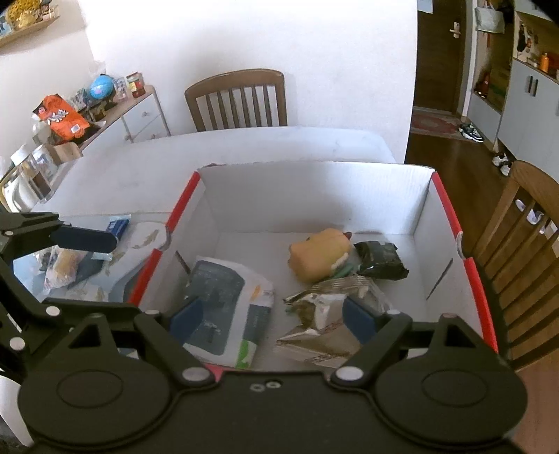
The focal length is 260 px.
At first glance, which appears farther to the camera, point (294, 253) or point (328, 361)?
point (294, 253)

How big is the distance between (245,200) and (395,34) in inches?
42.72

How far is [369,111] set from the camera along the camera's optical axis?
1076 millimetres

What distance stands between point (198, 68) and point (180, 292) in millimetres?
1193

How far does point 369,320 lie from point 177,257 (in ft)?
0.663

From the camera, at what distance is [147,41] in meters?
0.891

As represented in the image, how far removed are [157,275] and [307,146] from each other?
40.2 centimetres

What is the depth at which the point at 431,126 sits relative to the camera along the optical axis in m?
2.000

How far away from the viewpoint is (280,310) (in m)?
0.275

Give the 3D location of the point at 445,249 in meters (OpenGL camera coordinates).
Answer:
(0.167, -0.010, -0.212)

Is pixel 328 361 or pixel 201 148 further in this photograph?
pixel 201 148

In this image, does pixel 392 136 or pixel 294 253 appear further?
pixel 392 136

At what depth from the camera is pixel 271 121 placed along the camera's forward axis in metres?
1.165

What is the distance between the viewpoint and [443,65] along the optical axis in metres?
1.818

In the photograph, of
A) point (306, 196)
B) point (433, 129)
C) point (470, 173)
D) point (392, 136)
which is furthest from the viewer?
point (433, 129)

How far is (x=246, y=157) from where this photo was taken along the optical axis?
19.76 inches

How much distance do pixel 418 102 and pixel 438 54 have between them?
63.9cm

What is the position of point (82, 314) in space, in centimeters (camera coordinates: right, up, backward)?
(-8.0, -3.2, -8.5)

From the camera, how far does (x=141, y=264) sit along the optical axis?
13.96 inches

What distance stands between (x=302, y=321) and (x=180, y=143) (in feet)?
1.813

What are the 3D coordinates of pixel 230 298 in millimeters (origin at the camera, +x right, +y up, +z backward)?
(-43, -59, -253)

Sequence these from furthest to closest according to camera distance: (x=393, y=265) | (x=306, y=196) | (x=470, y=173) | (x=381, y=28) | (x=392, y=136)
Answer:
(x=470, y=173)
(x=392, y=136)
(x=381, y=28)
(x=306, y=196)
(x=393, y=265)

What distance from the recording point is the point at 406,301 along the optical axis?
0.262 m
